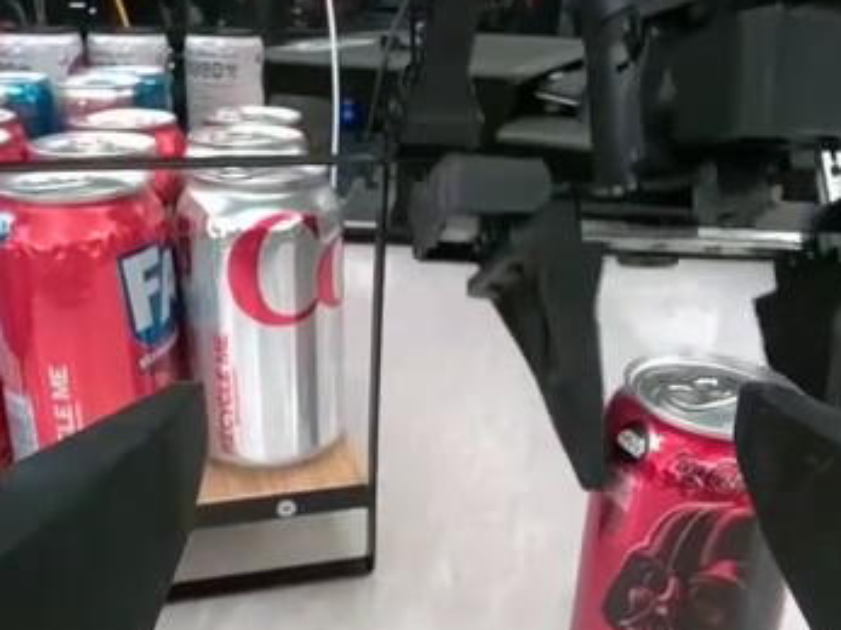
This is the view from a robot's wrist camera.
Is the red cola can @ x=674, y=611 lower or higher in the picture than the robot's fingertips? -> lower
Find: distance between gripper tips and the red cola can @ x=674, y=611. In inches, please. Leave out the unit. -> 6.6
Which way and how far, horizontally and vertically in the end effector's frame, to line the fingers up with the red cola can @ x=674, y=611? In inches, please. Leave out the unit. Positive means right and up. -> 2.9, -4.7
